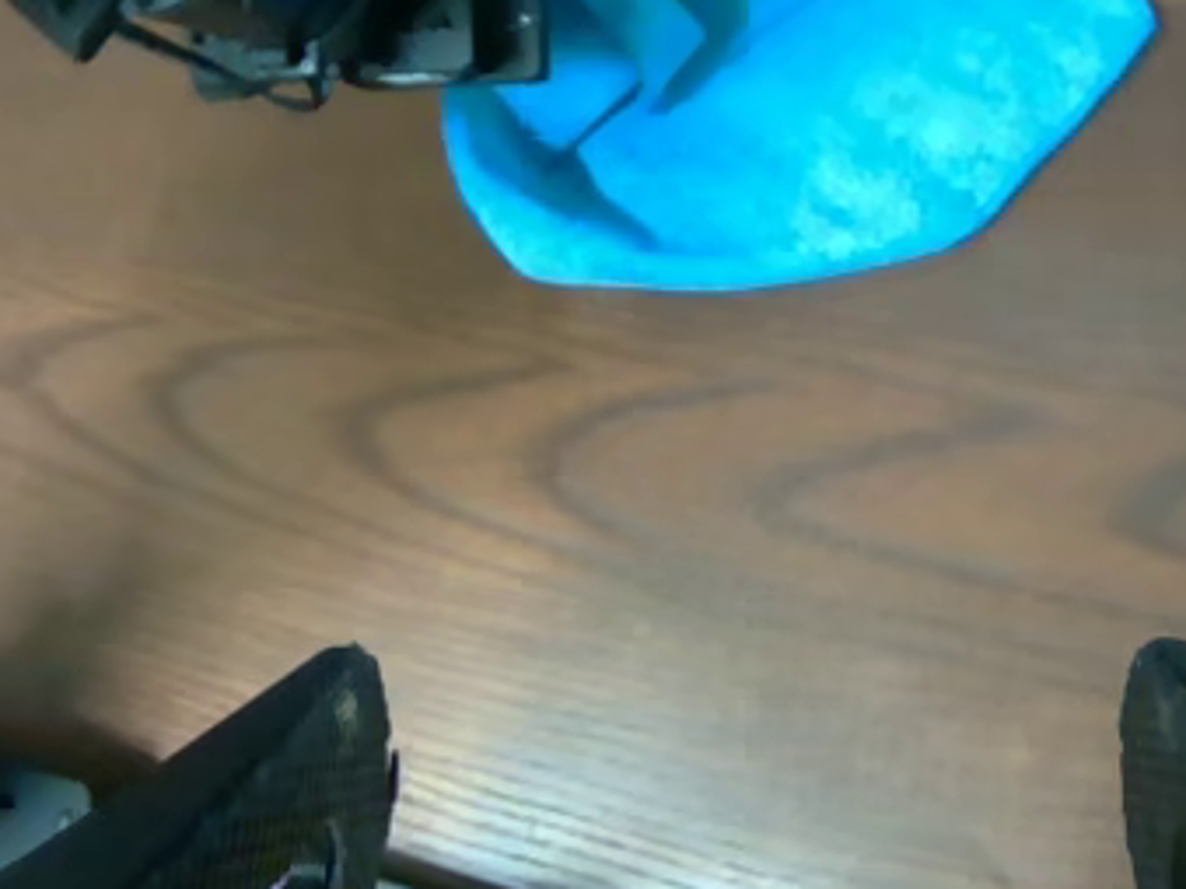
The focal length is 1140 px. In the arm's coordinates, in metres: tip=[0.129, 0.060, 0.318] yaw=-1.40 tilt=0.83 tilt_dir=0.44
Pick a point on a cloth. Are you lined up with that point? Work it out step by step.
Cloth: pixel (869, 33)
Spot straight below the gripper: (1006, 746)
Gap right in the image ≈ -0.036 m
Gap up in the image ≈ 0.290 m
Image right, in the arm's axes = (cos(yaw), sin(yaw)) = (cos(-1.40), sin(-1.40)) = (0.170, -0.985)
Image up, in the arm's axes = (-sin(yaw), cos(yaw)) = (0.985, 0.170)
Move = gap right · image right + gap up · image up = -0.036 · (0.170, -0.985) + 0.290 · (0.985, 0.170) = (0.280, 0.085) m
Target = tip + move = (0.129, 0.060) + (0.280, 0.085) = (0.409, 0.145) m
Distance to move = √(0.280² + 0.085²) = 0.293 m
Lined up (within 0.02 m)? 0.293 ≥ 0.02, so no
